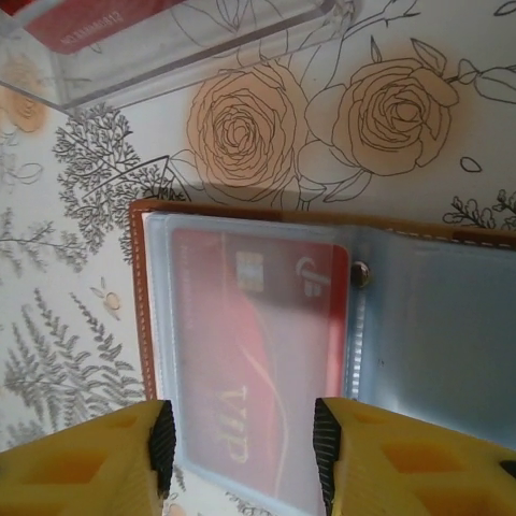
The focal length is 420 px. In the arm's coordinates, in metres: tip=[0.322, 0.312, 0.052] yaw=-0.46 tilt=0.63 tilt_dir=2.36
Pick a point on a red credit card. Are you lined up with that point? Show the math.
Red credit card: at (261, 301)
Where the gripper would land if lowered vertically: (299, 366)
Offset right in the image ≈ -0.012 m
Offset up in the image ≈ 0.017 m
Image right, in the arm's axes = (cos(yaw), sin(yaw)) = (cos(-0.46), sin(-0.46)) = (0.896, -0.444)
Image up, in the arm's axes = (-sin(yaw), cos(yaw)) = (0.444, 0.896)
Move = offset right · image right + offset up · image up = -0.012 · (0.896, -0.444) + 0.017 · (0.444, 0.896) = (-0.003, 0.021) m
Target = tip + move = (0.322, 0.312) + (-0.003, 0.021) = (0.319, 0.333) m
Length of the move = √((-0.003)² + 0.021²) = 0.021 m
Lined up (within 0.02 m)? 0.021 ≥ 0.02, so no
